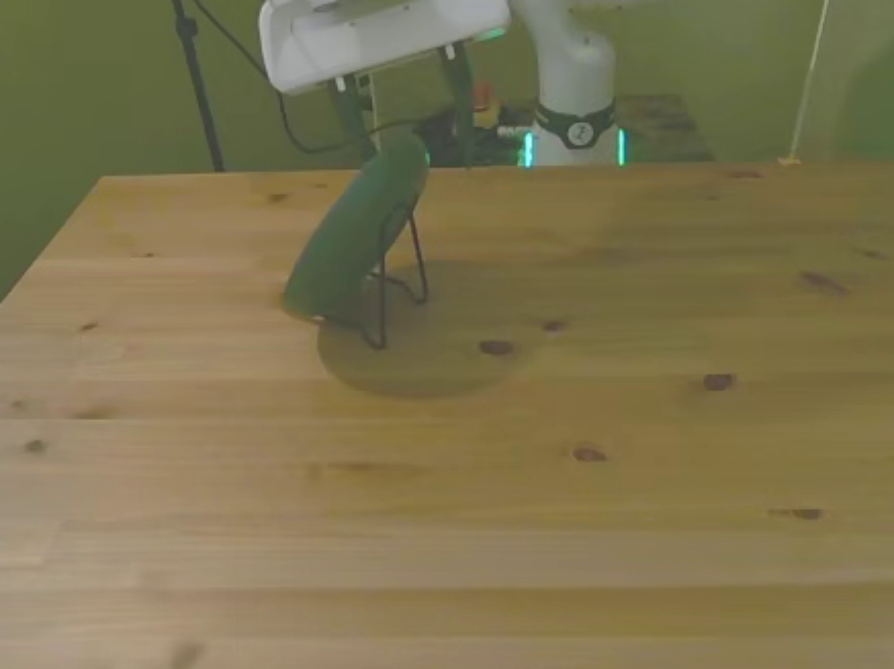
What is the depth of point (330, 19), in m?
0.63
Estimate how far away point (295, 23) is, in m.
0.63
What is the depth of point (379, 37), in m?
0.62
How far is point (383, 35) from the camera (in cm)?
62.3
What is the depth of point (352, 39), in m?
0.62
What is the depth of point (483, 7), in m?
0.61
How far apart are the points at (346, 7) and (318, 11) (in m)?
0.02
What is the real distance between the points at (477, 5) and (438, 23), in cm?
3.3
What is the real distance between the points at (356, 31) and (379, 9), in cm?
2.5
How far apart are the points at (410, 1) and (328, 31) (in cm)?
6.9
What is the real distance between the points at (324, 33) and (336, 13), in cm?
1.9
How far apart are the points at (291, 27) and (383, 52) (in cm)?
7.7
